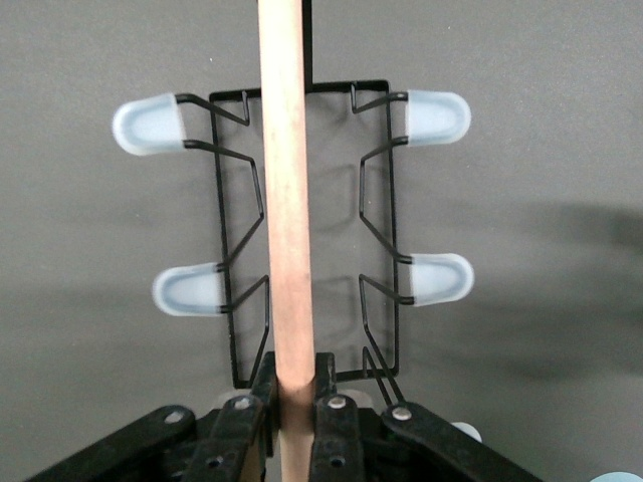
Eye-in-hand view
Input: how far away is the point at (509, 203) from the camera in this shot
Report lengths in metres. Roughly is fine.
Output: The point at (509, 203) sits about 0.31 metres away.
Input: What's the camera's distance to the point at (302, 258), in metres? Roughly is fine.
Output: I'd say 0.12 metres.
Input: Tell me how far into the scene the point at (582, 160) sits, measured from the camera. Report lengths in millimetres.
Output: Roughly 307 millimetres.
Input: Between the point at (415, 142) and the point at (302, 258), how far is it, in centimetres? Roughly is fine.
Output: Around 6 centimetres.
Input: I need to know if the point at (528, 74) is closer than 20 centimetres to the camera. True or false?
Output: False
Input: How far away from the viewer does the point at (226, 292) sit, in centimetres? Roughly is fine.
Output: Around 31 centimetres.
